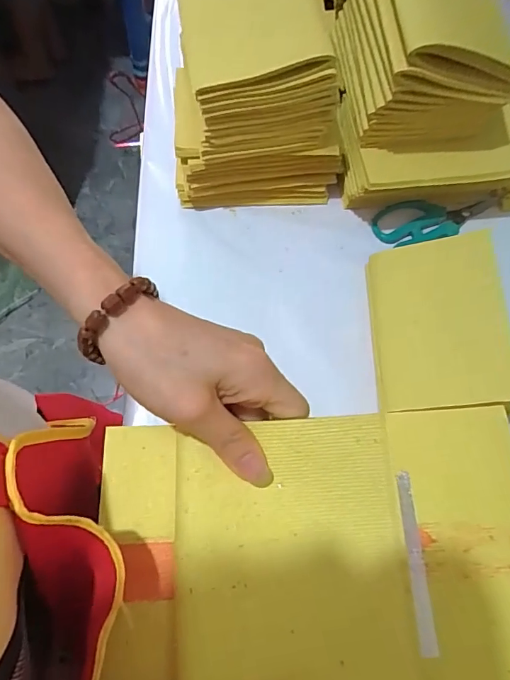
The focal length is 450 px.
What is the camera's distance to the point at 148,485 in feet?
0.804

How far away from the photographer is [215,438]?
0.709 feet

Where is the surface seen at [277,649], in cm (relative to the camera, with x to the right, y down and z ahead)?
(1.0, 14.1, 20.5)

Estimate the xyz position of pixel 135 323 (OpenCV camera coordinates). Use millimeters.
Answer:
(-56, -8, 212)

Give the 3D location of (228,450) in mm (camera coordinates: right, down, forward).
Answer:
(-13, 54, 223)

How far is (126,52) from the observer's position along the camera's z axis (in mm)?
1792

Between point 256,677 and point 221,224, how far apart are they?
0.405m

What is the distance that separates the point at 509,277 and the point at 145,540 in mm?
495

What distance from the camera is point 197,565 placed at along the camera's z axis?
0.215m

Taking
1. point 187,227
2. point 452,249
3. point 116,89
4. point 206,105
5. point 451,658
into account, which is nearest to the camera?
point 451,658

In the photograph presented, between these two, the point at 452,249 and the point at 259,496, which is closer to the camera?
the point at 259,496

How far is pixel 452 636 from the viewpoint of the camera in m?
0.222

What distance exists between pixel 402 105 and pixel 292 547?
1.227ft

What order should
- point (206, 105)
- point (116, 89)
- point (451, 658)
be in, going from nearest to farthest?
point (451, 658) → point (206, 105) → point (116, 89)

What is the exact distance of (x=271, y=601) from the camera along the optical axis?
21.2 cm

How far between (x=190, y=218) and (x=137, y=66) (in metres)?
1.637

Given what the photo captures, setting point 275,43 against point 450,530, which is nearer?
point 450,530

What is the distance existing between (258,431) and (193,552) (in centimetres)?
6.5

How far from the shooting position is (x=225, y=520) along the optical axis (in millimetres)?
223

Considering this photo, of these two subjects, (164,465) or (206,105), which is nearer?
(164,465)

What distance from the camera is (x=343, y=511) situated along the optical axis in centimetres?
22.6

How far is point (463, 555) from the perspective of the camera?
0.770 feet

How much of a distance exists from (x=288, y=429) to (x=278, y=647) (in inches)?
3.84
